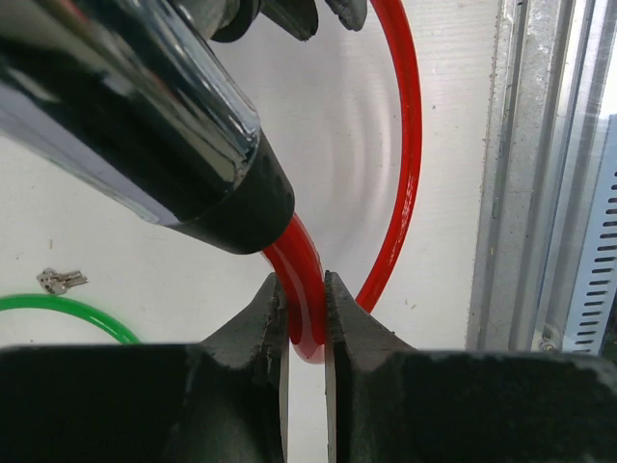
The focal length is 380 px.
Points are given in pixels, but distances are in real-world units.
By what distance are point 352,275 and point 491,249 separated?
0.398 ft

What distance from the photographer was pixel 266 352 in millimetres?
73

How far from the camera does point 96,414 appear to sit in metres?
0.031

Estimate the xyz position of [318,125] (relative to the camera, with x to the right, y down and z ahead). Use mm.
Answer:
(7, -83, 287)

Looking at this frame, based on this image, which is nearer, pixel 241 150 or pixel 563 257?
pixel 241 150

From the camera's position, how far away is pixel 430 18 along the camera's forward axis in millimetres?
256

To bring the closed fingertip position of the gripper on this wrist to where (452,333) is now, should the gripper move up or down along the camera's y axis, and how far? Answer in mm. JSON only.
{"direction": "down", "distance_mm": 75}

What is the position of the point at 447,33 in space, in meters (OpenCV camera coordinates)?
(0.096, -0.140, 0.260)

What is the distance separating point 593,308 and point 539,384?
0.397 meters

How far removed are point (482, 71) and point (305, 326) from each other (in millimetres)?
242

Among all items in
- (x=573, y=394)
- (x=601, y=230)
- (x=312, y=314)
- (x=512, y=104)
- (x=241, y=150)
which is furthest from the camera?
(x=601, y=230)

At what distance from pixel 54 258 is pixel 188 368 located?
1.241 ft

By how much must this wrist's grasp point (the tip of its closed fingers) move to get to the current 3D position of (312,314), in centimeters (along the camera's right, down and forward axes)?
(0.1, 0.7, -3.0)

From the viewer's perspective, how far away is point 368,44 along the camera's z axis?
0.264 meters

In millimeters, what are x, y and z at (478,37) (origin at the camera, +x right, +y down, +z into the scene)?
(118, -138, 260)

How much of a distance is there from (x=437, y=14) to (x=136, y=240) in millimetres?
295

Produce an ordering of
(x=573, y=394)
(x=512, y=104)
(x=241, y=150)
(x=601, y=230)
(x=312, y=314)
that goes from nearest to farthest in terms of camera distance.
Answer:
(x=573, y=394) < (x=241, y=150) < (x=312, y=314) < (x=512, y=104) < (x=601, y=230)

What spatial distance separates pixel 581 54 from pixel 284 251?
0.288 m

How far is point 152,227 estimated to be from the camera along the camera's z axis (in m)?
0.326

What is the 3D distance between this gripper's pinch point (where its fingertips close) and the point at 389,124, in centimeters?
18.0

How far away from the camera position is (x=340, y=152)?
29.4cm

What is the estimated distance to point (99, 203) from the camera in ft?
1.045

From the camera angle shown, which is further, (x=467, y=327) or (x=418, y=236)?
(x=467, y=327)

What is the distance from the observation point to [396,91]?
27.5 centimetres

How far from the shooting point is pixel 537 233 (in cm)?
31.7

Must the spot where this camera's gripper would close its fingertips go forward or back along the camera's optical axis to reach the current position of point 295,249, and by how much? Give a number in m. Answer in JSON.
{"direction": "back", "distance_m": 0.046}

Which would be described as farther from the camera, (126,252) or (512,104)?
(126,252)
